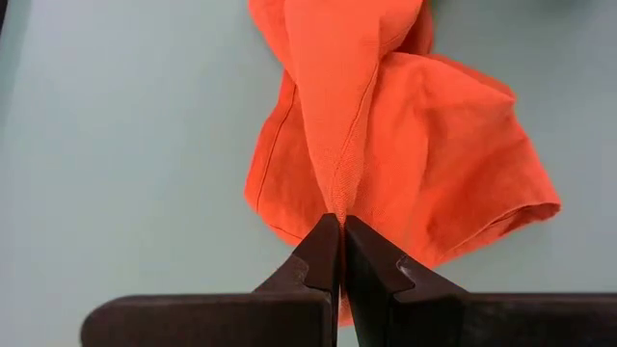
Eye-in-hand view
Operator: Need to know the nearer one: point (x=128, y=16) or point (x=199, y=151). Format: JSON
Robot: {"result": "point (x=199, y=151)"}
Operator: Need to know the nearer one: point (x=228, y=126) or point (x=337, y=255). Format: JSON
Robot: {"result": "point (x=337, y=255)"}
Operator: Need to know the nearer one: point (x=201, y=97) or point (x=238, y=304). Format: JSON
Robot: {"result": "point (x=238, y=304)"}
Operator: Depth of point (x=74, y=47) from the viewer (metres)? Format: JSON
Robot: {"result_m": 0.292}
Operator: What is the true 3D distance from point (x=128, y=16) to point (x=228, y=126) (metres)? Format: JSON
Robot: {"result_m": 0.160}
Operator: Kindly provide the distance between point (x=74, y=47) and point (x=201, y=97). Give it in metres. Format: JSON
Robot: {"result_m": 0.149}
